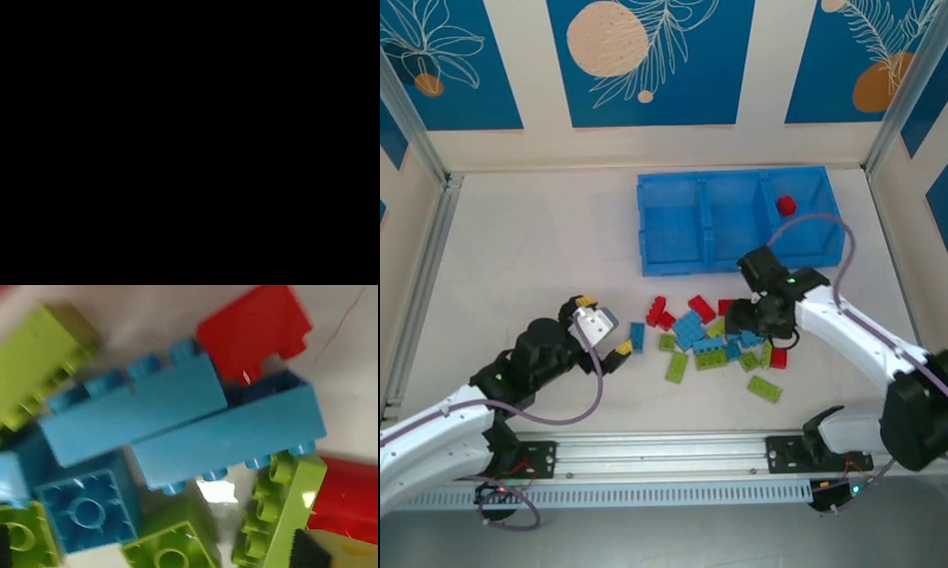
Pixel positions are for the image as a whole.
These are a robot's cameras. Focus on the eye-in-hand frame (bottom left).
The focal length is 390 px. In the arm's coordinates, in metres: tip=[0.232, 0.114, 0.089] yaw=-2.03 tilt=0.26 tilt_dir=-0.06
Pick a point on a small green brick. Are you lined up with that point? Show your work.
Small green brick: pixel (175, 562)
Where the gripper would land: (163, 472)
Error right in the image ~ 0.004 m
Error up in the image ~ -0.045 m
Image right, in the arm's axes = (cos(yaw), sin(yaw)) = (cos(-2.03), sin(-2.03)) = (-0.443, -0.896)
Image up, in the arm's axes = (-sin(yaw), cos(yaw)) = (0.896, -0.443)
Move = error right * image right + error up * image up = 0.004 * (-0.443, -0.896) + (-0.045) * (0.896, -0.443) = (-0.042, 0.016) m
New position = tip + move = (0.232, 0.114) + (-0.042, 0.016) = (0.190, 0.130) m
Length of the move = sqrt((-0.042)**2 + 0.016**2) = 0.045 m
Lined up (within 0.02 m)? 0.045 >= 0.02, so no
